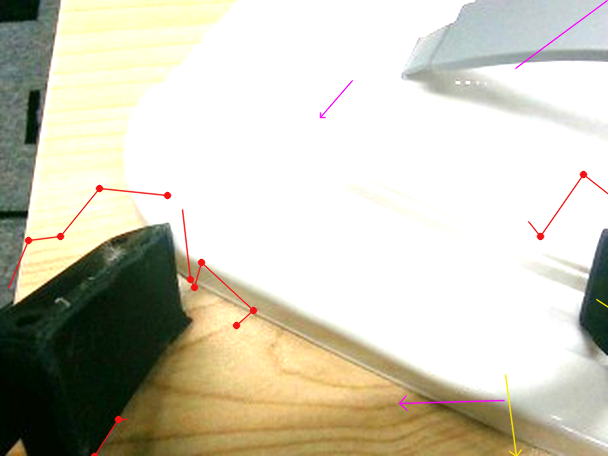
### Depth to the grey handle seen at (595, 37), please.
0.086 m

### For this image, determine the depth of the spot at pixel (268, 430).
0.093 m

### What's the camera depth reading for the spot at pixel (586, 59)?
0.088 m

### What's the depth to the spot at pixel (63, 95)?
0.137 m

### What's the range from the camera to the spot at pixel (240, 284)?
0.096 m

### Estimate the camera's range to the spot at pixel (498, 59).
0.100 m

